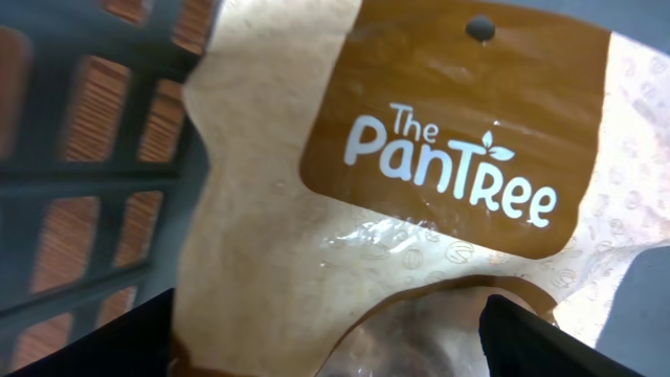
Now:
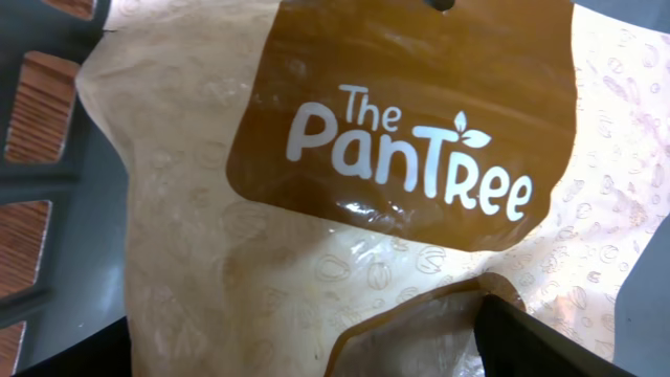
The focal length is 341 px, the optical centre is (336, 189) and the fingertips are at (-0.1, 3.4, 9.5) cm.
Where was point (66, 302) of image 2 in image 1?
[163, 273]
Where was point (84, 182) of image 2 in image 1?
[182, 180]
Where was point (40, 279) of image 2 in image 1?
[148, 253]
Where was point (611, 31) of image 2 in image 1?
[648, 59]
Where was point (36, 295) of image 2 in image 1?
[141, 267]
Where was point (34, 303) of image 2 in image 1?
[139, 273]
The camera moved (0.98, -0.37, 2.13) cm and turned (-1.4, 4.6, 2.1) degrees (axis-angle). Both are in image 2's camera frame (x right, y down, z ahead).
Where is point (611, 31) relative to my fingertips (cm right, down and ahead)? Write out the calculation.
In image 1: (648, 59)
Lens distortion: small
Without the rotation = (648, 59) rotated by (1.4, -4.6, -2.1) degrees = (599, 48)
Parallax in y = 48 - 31 = 17 px
Pixels from centre = 48 - 189 = -141 px
Depth = (focal length · move down - pixels from centre · move ahead) / parallax = (341 · (-0.37) - (-141) · 2.13) / 17 = (-126.17 - (-300.33)) / 17 = 174.16 / 17 = 10.2 cm
Right of the camera ≈ 8.4 cm
Down from the camera ≈ -4.8 cm
From the fingertips = (right, down, depth) - fingertips = (8.4, -4.8, 10.2) - (-0.1, 3.4, 9.5) = (8.5, -8.2, 0.7) cm
Between the fingers? no
